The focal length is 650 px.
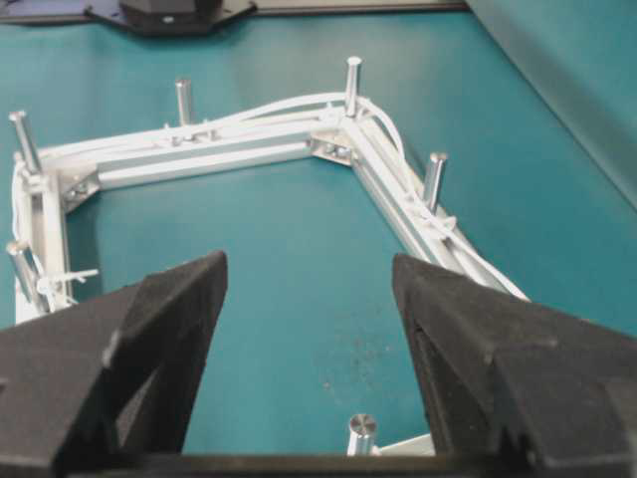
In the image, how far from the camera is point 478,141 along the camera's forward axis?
602 mm

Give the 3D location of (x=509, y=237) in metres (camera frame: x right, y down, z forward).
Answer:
(0.150, -0.008, 0.498)

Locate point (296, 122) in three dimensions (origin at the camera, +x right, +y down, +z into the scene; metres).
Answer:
(-0.016, -0.109, 0.561)

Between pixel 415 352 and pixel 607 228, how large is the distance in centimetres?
42.8

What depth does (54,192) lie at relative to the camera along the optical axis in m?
0.470

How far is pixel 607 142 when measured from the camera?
1.903ft

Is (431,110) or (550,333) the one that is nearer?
(550,333)

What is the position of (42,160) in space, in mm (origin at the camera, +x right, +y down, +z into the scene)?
(-206, -66, 490)

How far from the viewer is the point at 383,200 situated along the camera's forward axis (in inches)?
19.62

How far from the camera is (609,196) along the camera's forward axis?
547 mm

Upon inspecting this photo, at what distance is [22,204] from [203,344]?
364mm

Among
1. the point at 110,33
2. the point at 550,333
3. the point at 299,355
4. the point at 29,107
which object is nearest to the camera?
the point at 550,333

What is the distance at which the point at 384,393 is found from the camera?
0.380m

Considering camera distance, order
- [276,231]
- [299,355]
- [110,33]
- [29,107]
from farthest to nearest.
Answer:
[110,33] > [29,107] > [276,231] > [299,355]

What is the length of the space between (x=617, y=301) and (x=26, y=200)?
422mm

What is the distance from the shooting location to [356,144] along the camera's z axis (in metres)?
0.535

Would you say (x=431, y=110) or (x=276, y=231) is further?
(x=431, y=110)

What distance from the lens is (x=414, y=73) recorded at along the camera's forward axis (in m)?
0.703

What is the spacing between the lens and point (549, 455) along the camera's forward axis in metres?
0.078

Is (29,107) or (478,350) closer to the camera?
(478,350)

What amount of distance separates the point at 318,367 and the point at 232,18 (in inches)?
20.13

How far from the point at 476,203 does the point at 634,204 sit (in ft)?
0.441

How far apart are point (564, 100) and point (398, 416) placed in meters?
0.418
